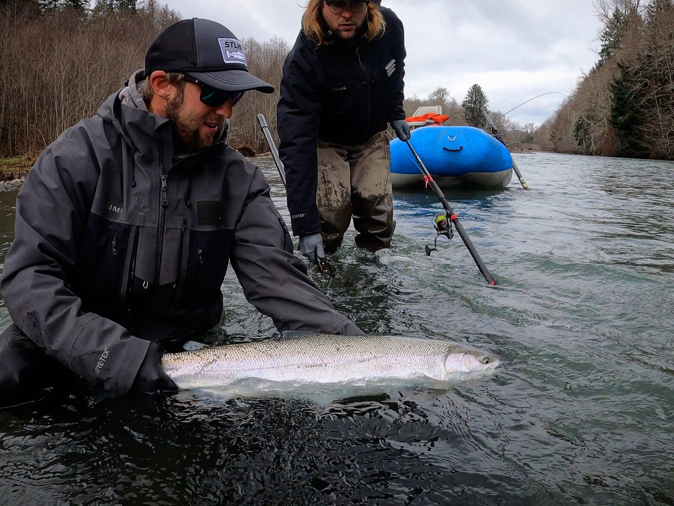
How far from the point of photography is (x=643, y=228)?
27.2 feet

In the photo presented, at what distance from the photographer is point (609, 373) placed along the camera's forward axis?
3354 millimetres

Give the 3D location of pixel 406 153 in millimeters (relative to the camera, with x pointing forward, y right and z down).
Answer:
(12166, 1463, -2086)

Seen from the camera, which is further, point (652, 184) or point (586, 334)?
point (652, 184)

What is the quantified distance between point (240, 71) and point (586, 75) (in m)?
69.3

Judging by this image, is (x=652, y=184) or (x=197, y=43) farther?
(x=652, y=184)

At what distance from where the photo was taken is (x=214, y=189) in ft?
10.3

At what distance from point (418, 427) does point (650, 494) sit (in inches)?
39.8

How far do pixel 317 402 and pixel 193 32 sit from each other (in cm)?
186

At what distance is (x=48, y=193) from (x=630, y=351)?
11.4ft

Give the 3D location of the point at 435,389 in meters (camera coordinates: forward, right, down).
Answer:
(2.89, 0.49, 0.68)

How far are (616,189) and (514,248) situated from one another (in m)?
9.17

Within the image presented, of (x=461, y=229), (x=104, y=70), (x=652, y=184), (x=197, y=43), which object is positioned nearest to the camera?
(x=197, y=43)

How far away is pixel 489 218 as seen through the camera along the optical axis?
938 cm

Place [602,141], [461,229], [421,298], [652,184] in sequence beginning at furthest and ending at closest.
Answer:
[602,141] → [652,184] → [461,229] → [421,298]

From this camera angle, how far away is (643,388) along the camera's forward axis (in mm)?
3160

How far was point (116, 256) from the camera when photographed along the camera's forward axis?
2968mm

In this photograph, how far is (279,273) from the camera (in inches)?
126

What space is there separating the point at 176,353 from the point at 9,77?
22594mm

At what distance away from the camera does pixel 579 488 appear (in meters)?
2.35

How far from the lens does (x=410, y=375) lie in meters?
2.72

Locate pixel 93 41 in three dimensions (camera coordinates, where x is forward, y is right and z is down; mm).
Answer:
(26075, -10677, -9295)
